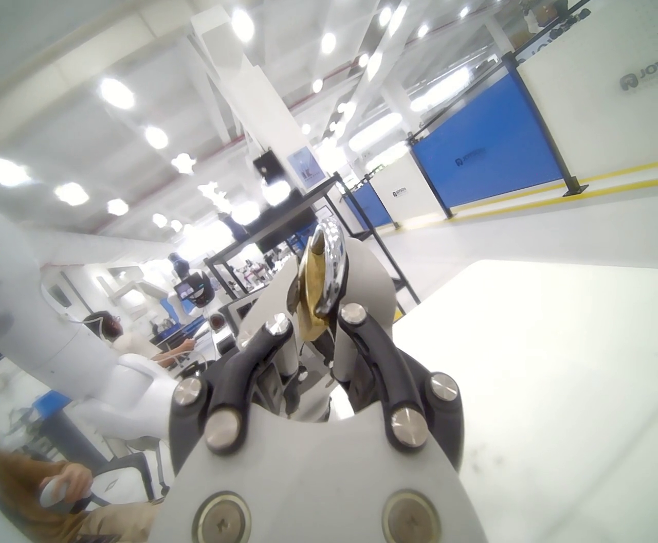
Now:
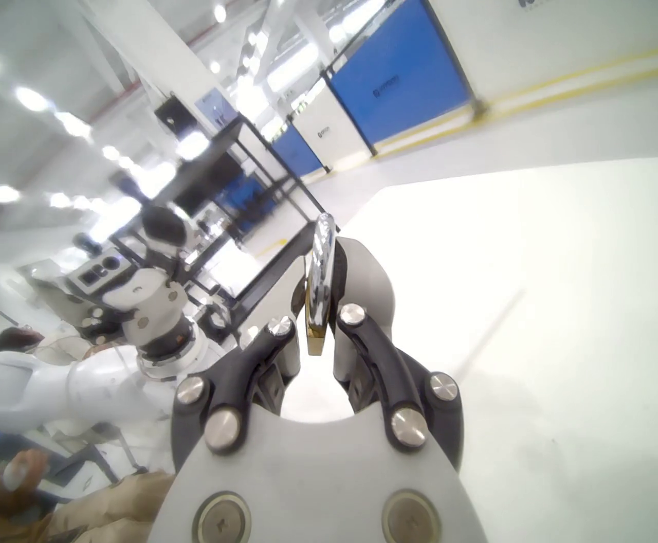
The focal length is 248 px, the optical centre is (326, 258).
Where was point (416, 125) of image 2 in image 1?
[497, 194]
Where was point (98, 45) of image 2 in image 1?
[219, 103]
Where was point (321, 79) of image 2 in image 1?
[401, 145]
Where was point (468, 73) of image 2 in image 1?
[560, 149]
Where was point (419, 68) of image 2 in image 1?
[506, 141]
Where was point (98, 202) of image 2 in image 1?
[188, 227]
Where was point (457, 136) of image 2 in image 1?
[545, 209]
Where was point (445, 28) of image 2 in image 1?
[538, 106]
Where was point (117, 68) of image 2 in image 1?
[229, 122]
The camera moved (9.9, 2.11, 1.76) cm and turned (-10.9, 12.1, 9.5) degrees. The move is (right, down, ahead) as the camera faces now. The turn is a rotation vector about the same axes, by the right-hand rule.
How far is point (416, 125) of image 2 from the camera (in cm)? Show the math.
Same point in image 1: (497, 194)
Lens distortion: small
Without the rotation = (497, 194) rotated by (10.9, -12.1, -9.5) degrees = (423, 128)
Parallax in x = 423 - 416 = 7 px, too small to triangulate
Estimated depth: about 262.5 cm
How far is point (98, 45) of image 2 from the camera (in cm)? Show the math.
Same point in image 1: (219, 103)
Lens distortion: too large to triangulate
Estimated depth: about 321.9 cm
